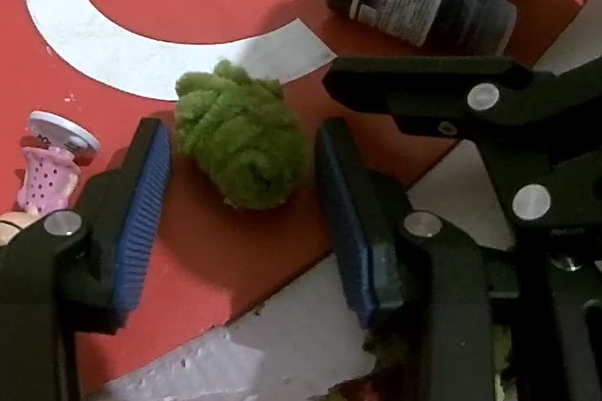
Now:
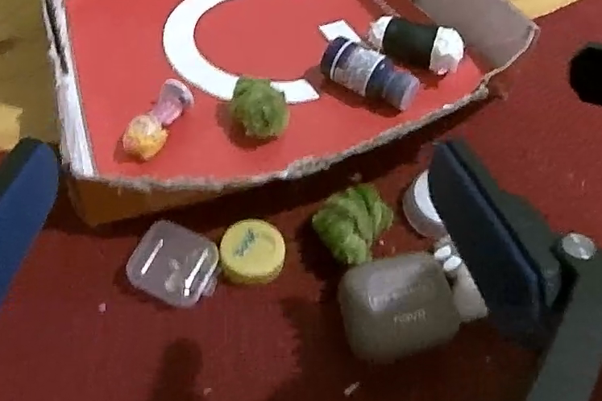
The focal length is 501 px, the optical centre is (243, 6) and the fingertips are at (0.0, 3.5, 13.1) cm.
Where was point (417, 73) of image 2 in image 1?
out of view
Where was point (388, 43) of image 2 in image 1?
out of view
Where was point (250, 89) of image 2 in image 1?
[215, 108]
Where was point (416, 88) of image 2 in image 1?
[515, 23]
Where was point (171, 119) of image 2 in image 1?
[65, 198]
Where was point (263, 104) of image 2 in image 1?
[254, 149]
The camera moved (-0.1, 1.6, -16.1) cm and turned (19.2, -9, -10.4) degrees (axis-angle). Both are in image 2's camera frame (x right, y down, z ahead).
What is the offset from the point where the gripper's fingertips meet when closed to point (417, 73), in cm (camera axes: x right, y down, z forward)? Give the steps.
In image 1: out of view, so can't triangulate
Depth by eye ≈ 31.3 cm
Right of the camera ≈ 11.4 cm
Down from the camera ≈ 4.4 cm
From the fingertips = (right, down, depth) - fingertips = (11.4, 4.4, 31.3) - (0.0, 3.5, 13.1) = (11.4, 0.9, 18.2) cm
Would closing now pinch that exact spot? no
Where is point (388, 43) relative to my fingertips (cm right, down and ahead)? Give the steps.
In image 1: out of view, so can't triangulate
Depth by eye ≈ 32.1 cm
Right of the camera ≈ 9.5 cm
Down from the camera ≈ 2.4 cm
From the fingertips = (right, down, depth) - fingertips = (9.5, 2.4, 32.1) - (0.0, 3.5, 13.1) = (9.5, -1.1, 19.0) cm
Would closing now pinch that exact spot? no
